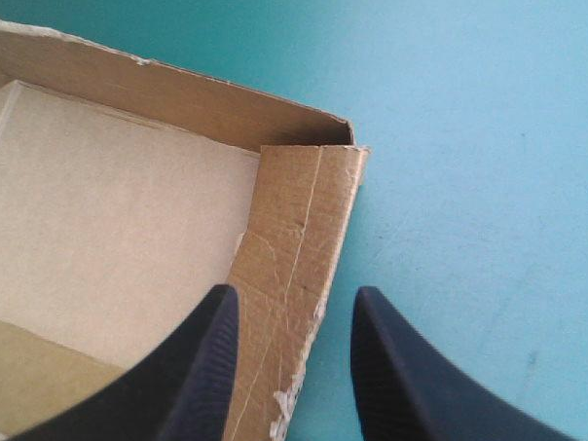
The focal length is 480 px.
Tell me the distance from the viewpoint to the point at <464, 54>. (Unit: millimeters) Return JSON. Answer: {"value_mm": 320}
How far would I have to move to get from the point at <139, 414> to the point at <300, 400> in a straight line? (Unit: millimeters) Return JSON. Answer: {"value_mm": 267}
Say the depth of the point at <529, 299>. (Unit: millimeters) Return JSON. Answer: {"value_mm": 306}
